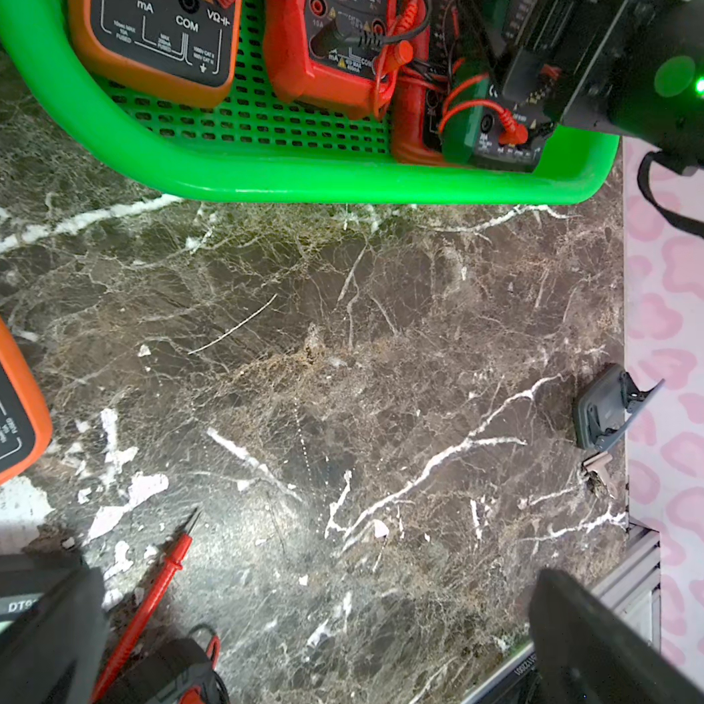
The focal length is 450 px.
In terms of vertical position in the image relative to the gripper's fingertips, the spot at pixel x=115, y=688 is further down.
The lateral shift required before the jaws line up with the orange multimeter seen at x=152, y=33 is 2.9 inches left.
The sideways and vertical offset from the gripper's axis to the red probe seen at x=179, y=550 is 3.0 inches left and 4.9 inches down.
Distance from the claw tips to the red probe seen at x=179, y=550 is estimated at 7.2 inches.
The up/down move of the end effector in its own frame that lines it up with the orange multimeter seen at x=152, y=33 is 4.4 inches up.
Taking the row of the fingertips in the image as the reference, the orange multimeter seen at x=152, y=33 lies above it.
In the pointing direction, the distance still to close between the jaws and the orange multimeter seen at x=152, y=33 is 7.1 inches.
